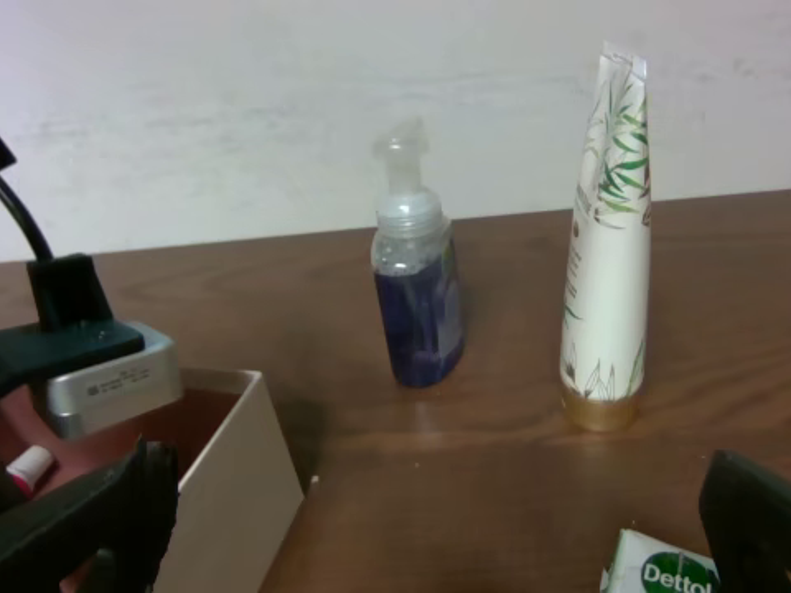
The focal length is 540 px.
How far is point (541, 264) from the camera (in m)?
0.50
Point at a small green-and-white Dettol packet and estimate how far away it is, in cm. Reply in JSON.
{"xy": [656, 567], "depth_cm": 21.6}
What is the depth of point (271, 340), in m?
0.44
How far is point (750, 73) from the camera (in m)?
0.52
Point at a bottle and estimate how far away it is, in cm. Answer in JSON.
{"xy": [414, 256], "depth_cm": 32.6}
